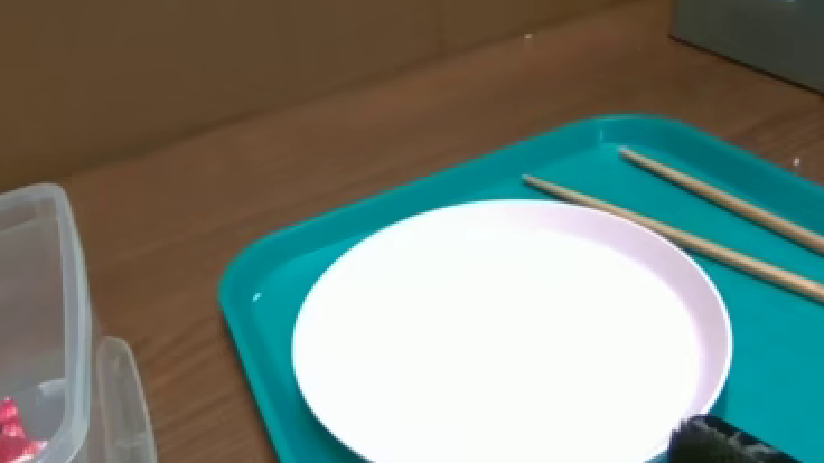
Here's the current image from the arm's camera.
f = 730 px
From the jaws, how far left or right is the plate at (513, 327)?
8.9 centimeters right
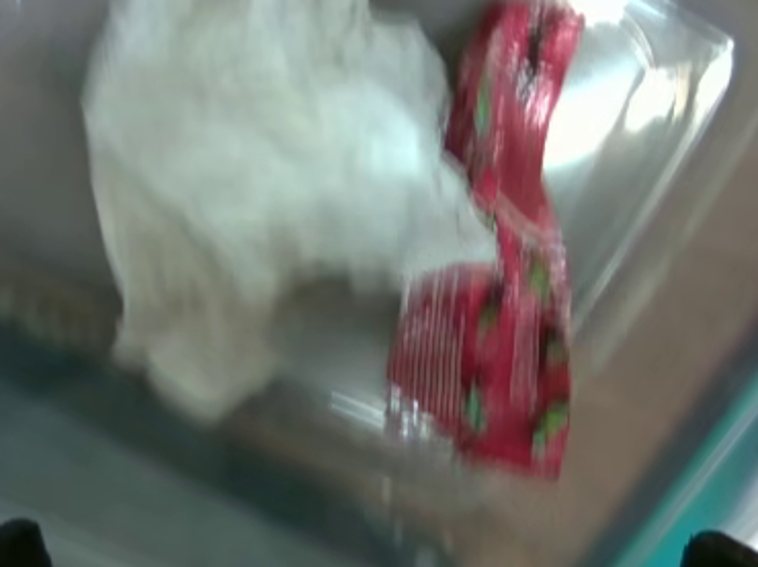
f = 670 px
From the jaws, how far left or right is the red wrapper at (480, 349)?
3.4 centimeters right
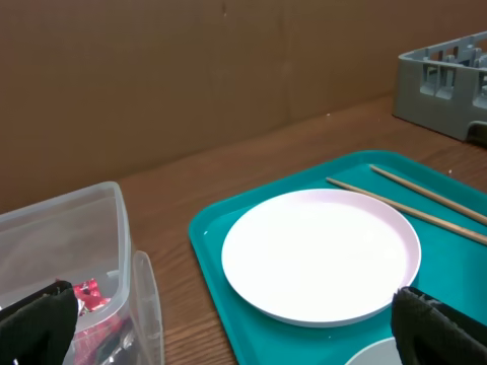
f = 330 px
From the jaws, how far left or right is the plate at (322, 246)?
8.9 centimeters right
